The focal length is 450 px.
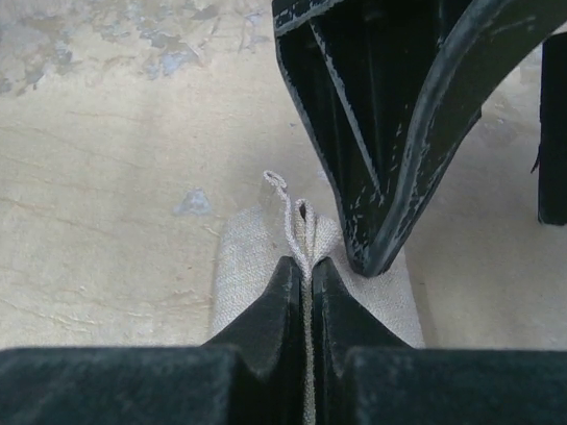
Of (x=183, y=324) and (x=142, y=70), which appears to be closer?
(x=183, y=324)

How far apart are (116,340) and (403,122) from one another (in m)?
0.145

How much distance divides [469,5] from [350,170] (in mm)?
68

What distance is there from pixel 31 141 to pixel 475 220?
23.6 cm

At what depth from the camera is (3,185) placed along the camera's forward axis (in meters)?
0.242

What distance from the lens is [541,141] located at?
0.594 feet

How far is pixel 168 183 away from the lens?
0.749ft

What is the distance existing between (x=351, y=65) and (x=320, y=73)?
18 mm

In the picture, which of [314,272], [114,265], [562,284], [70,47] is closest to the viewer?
[314,272]

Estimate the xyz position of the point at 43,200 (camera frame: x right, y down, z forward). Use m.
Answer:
(-0.120, -0.006, 0.233)

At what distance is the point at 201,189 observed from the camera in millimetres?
224

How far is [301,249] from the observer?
0.142 metres

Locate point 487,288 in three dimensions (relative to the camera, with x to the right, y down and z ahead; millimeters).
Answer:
(82, 30, 177)

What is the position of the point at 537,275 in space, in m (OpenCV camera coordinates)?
(0.103, 0.026, 0.177)

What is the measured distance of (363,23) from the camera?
11.1cm

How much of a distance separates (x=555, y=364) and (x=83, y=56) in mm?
321

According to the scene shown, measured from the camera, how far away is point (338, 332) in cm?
8.4

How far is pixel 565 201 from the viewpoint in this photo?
0.569 feet

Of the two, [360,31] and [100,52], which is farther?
[100,52]

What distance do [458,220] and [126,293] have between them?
148 millimetres

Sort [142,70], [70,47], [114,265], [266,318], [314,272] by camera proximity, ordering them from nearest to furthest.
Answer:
[266,318]
[314,272]
[114,265]
[142,70]
[70,47]

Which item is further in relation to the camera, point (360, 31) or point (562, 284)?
point (562, 284)

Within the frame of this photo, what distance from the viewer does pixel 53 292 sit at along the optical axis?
20.3 centimetres
